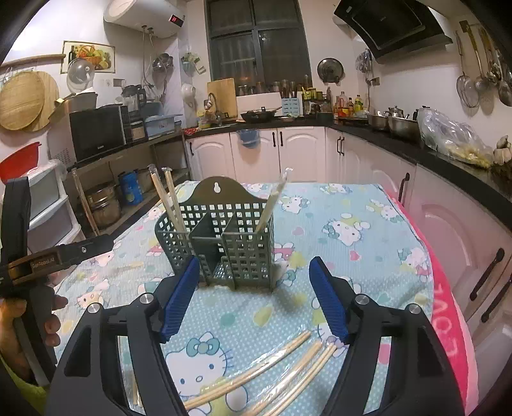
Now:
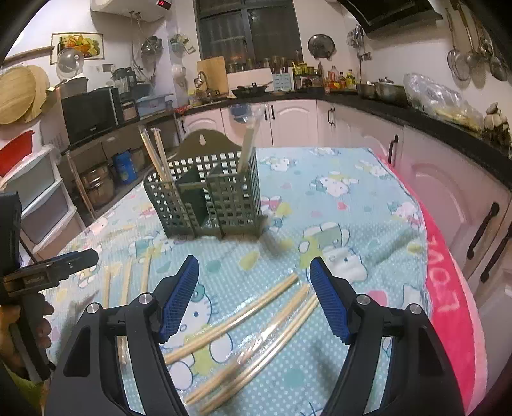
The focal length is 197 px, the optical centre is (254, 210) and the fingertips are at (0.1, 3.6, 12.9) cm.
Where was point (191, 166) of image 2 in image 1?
[204, 213]
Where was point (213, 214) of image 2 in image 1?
[225, 261]
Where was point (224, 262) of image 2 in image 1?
[238, 316]
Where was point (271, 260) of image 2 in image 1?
[285, 316]
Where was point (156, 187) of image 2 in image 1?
[167, 235]
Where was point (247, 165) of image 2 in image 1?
[266, 226]
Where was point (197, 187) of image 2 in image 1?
[212, 242]
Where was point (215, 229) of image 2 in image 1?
[229, 280]
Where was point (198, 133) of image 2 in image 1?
[213, 180]
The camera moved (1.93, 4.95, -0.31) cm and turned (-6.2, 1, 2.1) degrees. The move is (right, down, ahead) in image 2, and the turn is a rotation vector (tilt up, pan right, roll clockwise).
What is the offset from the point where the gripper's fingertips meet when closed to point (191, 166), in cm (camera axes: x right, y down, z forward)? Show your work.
Match in image 1: (204, 213)
Lens distortion: too large to triangulate
Depth by eye ~ 32.6 cm
Right of the camera ~ -11.0 cm
Down from the camera ~ -7.7 cm
Offset = (right, down, depth) - fingertips = (-11.0, -7.7, 32.6) - (0.1, 3.6, 12.9) = (-11.1, -11.3, 19.7) cm
Would the fingertips close on that exact spot? no
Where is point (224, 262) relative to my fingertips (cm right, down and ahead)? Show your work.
Match in image 1: (238, 316)
Lens distortion: too large to triangulate
Depth by eye ~ 26.1 cm
Right of the camera ~ -4.0 cm
Down from the camera ~ 7.2 cm
Offset = (right, down, depth) - fingertips = (-4.0, 7.2, 26.1) - (0.1, 3.6, 12.9) = (-4.1, 3.6, 13.2) cm
Would the fingertips close on that exact spot? no
